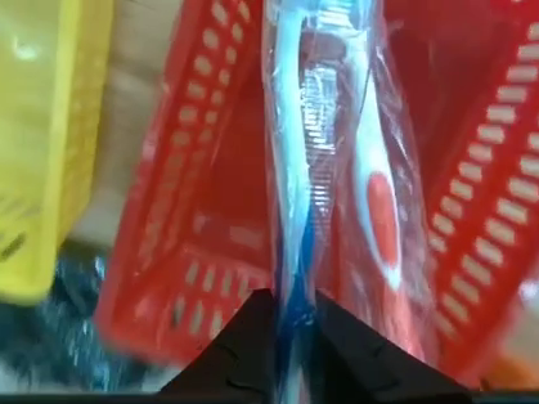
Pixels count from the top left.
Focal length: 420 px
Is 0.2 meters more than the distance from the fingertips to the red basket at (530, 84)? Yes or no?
Yes.

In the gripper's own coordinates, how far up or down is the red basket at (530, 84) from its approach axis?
0.054 meters up.

